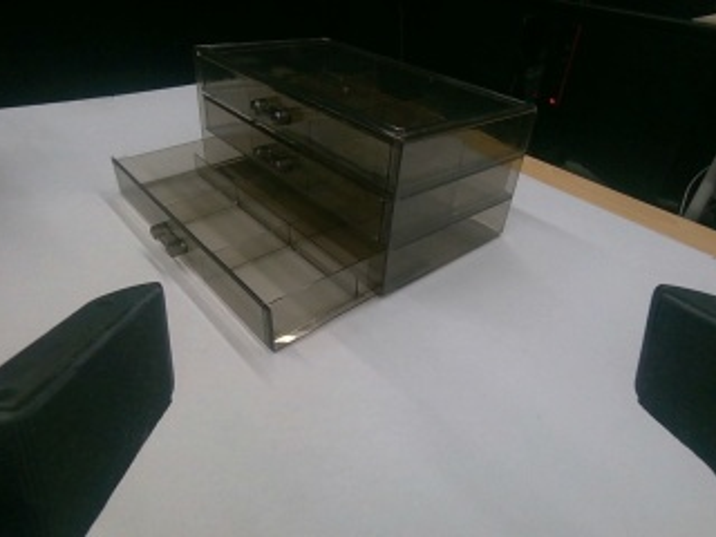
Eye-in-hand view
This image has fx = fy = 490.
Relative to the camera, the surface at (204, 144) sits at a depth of 0.424 metres.
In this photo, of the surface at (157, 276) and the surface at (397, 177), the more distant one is the surface at (157, 276).
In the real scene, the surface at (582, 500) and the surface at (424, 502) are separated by 0.070 metres, point to point.
